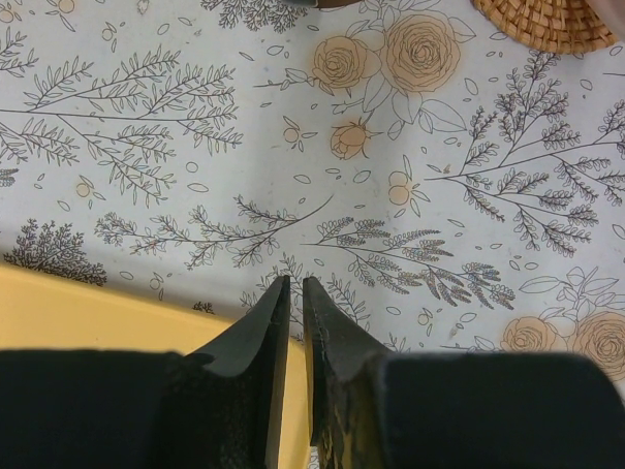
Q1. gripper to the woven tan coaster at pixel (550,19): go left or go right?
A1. right

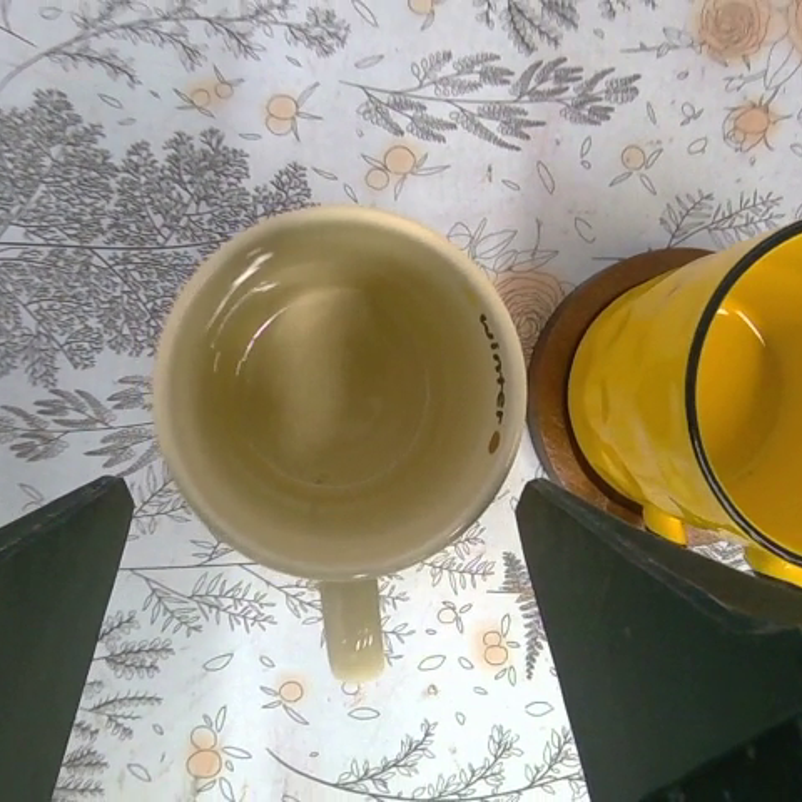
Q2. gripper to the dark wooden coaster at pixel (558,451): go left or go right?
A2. right

